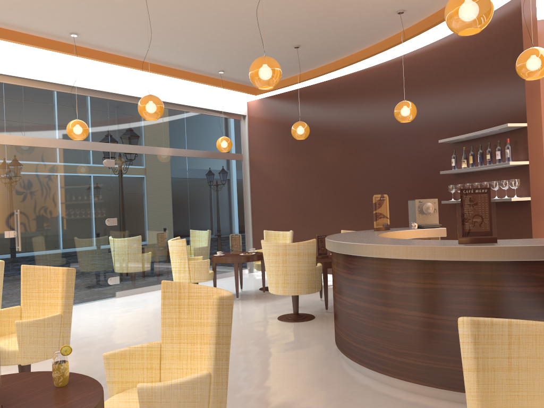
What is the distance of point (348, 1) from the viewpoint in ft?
19.7

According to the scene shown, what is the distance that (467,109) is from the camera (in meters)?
6.53

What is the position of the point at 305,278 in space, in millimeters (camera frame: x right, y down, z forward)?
(401, 894, 5686)

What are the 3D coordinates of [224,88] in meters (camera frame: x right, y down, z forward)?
(-0.94, -2.32, 9.44)

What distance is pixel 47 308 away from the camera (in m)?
4.02

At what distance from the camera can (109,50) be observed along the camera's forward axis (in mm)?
7411

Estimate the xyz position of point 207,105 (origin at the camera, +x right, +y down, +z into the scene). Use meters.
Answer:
(-1.32, -2.01, 9.60)

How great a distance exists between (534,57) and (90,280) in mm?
6850

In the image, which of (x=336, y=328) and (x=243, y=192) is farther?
(x=243, y=192)

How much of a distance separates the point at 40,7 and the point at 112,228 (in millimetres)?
3607

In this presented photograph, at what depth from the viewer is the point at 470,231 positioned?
3.32m

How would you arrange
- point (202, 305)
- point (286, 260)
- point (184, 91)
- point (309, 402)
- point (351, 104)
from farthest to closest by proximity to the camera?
point (184, 91)
point (351, 104)
point (286, 260)
point (309, 402)
point (202, 305)

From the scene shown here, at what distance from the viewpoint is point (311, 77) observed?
894 cm

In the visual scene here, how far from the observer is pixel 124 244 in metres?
8.18

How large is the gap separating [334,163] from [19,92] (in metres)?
5.36

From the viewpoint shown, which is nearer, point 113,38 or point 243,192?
point 113,38

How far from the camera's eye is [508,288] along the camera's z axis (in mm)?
3113

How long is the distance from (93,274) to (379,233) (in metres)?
5.02

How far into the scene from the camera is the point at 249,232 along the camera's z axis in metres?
10.5

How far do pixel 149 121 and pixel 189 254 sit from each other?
263cm

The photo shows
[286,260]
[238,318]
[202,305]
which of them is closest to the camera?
[202,305]

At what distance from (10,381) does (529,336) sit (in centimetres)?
215

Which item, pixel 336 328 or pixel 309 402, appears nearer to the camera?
pixel 309 402
